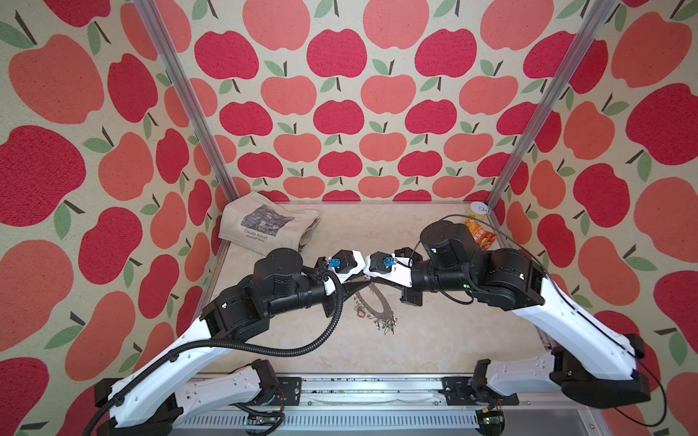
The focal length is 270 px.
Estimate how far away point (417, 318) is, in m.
0.888
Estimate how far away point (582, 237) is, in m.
0.770
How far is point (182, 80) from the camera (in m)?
0.852
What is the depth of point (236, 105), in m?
0.939
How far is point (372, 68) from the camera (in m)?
0.865
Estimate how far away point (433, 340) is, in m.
0.845
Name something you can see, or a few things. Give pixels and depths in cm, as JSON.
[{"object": "left aluminium corner post", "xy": [183, 85], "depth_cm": 86.0}]
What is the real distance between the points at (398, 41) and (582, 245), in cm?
81.4
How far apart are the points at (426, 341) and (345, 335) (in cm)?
25.8
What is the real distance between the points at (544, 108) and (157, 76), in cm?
122.3
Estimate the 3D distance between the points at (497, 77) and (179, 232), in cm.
116.1
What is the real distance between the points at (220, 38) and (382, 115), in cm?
56.3
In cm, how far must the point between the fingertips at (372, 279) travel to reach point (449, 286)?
17.2
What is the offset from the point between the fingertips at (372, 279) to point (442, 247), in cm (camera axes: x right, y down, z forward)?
8.8, -8.1, -17.3
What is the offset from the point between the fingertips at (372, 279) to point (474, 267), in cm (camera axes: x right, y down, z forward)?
13.7, -4.9, -16.9
